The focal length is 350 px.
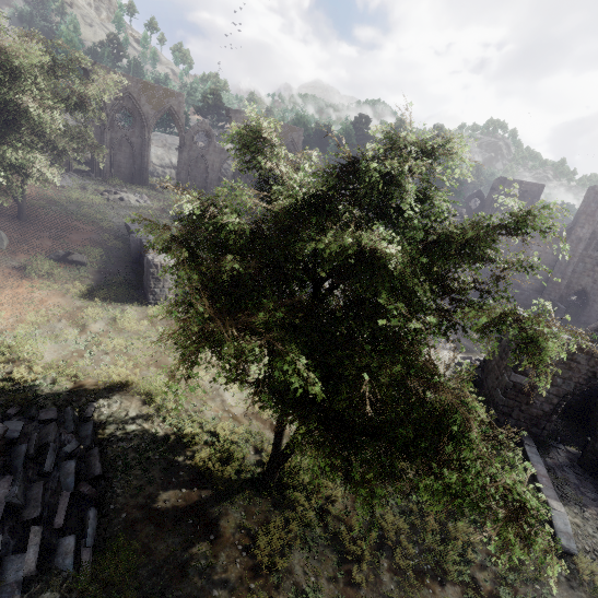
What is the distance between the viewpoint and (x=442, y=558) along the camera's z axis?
9.81 metres

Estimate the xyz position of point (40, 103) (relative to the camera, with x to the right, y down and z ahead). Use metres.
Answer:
(-9.11, -6.86, 12.20)

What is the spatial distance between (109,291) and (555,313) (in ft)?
108

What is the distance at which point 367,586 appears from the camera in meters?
8.61

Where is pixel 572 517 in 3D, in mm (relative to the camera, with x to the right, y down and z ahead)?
(9103, 7341, 11836)

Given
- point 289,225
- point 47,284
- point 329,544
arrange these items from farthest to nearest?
point 47,284, point 329,544, point 289,225

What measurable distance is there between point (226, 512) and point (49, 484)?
438 cm

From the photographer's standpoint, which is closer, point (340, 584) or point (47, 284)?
point (340, 584)

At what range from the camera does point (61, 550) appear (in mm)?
7174

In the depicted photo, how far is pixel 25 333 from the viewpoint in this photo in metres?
12.9

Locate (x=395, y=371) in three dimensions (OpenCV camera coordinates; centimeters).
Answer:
(137, 105, 507)

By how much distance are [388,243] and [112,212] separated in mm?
26404

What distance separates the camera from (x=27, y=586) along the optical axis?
21.6 ft

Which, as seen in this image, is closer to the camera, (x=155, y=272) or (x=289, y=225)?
(x=289, y=225)

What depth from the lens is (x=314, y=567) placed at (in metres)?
8.60

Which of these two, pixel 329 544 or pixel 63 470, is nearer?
pixel 63 470

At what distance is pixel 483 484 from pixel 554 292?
33592 mm

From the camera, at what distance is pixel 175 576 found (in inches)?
290

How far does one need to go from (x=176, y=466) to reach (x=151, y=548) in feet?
7.59

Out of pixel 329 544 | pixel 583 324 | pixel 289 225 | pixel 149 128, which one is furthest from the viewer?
pixel 149 128

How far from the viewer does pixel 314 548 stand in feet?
29.8

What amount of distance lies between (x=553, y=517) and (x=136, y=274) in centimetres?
2092

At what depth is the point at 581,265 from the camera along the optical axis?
1230 inches
